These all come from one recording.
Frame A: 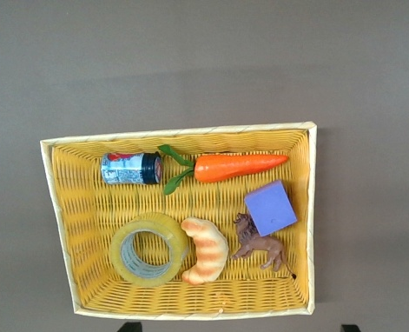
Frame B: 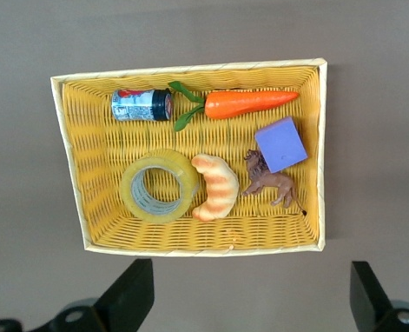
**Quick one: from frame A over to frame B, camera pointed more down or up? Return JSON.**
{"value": "down"}

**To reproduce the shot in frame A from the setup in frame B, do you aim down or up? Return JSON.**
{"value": "up"}

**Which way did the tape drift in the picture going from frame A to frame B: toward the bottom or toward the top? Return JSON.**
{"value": "toward the top"}

